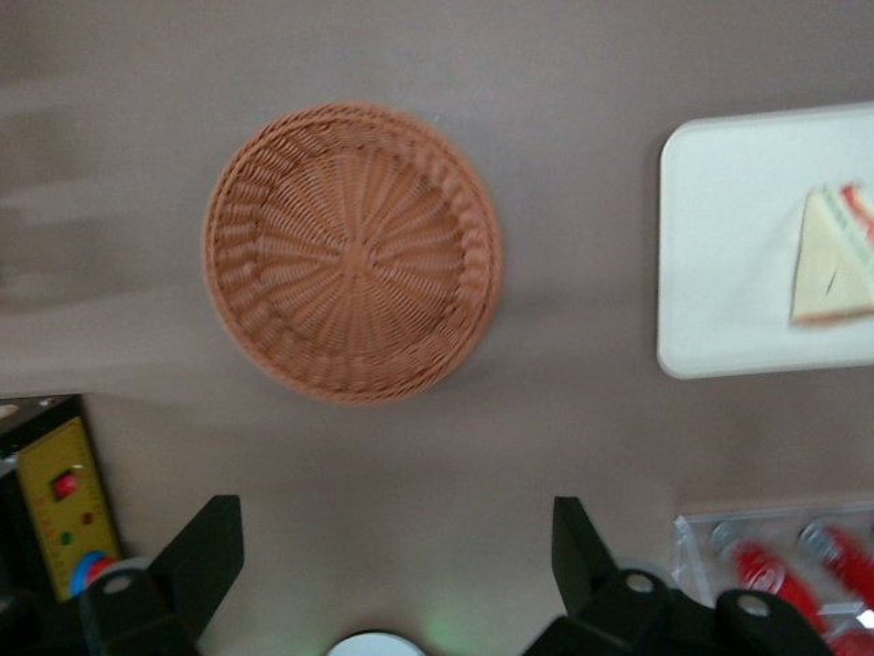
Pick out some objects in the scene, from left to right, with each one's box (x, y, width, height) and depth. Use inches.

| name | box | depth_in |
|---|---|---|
| yellow and black box | [0, 395, 122, 208] | 22.1 |
| brown wicker basket | [203, 102, 298, 301] | 21.9 |
| white rectangular tray | [658, 102, 216, 277] | 21.4 |
| clear plastic container | [673, 502, 201, 129] | 25.9 |
| red bottle | [711, 523, 118, 111] | 22.5 |
| red bottle | [799, 521, 75, 87] | 24.1 |

